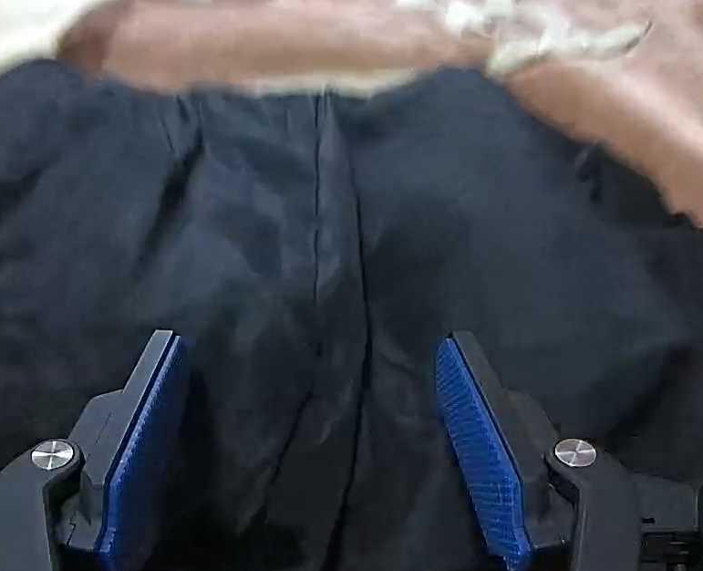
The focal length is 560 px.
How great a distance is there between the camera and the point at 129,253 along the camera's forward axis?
0.546 ft

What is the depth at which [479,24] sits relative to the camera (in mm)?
381

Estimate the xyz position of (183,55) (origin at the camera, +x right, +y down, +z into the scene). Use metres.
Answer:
(-0.120, -0.163, 0.367)

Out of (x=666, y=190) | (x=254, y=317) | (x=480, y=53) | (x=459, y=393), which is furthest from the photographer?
(x=480, y=53)

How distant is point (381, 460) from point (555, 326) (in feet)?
0.18

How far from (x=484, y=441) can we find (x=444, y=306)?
6.8 cm

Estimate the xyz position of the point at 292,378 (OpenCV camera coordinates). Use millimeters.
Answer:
(-15, 24, 143)

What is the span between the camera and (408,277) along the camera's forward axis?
16.3cm

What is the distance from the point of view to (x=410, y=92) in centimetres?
22.0

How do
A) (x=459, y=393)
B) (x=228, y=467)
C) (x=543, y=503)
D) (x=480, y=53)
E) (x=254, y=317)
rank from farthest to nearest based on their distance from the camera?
(x=480, y=53) > (x=254, y=317) > (x=228, y=467) > (x=459, y=393) > (x=543, y=503)

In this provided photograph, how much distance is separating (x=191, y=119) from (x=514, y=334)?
0.15 metres

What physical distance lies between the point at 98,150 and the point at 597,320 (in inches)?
7.20

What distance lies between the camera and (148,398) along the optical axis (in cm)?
9.5

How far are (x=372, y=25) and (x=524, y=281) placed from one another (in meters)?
0.30

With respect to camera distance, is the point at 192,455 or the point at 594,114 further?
the point at 594,114

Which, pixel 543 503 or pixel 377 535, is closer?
pixel 543 503

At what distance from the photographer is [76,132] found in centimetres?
20.3

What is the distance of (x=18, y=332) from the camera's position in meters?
0.14

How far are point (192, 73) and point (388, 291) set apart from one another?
27.2cm

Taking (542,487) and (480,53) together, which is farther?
(480,53)

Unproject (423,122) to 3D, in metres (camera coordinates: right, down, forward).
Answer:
(0.028, -0.061, 0.207)

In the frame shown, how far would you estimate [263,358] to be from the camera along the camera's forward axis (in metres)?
0.14

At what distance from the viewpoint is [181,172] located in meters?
0.19
